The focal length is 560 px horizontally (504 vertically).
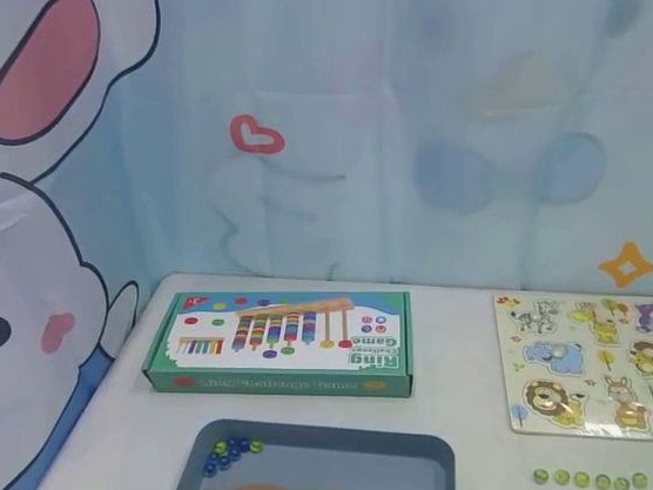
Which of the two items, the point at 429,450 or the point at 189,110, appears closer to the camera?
the point at 429,450

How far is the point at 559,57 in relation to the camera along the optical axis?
55.2 cm

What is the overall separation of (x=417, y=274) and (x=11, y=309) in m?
0.499

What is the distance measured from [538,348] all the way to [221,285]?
46.5 centimetres

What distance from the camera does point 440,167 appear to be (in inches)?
25.95

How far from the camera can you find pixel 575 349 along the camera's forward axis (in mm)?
675

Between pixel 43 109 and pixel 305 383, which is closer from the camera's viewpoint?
pixel 43 109

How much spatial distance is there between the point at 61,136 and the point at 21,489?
0.409 metres

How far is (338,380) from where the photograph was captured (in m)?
0.644

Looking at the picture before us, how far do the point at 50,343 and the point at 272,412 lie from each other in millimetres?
252

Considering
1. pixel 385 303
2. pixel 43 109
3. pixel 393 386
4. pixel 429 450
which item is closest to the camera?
pixel 43 109

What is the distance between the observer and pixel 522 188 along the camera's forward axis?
0.654m

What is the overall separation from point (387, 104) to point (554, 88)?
0.171m

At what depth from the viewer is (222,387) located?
657 mm

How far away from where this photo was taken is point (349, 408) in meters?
0.633

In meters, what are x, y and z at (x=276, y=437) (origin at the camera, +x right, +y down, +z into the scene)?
(-0.055, 0.237, 0.617)

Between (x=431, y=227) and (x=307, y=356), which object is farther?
(x=431, y=227)

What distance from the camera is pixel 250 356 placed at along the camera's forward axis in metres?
0.665

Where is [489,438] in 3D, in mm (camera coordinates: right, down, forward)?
(173, 228, 592)

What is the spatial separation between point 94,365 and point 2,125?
13.50 inches

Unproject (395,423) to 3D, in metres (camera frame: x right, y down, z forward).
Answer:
(0.075, 0.216, 0.609)

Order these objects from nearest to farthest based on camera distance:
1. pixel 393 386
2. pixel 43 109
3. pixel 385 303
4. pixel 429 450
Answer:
pixel 43 109 → pixel 429 450 → pixel 393 386 → pixel 385 303

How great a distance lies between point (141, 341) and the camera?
2.478 ft
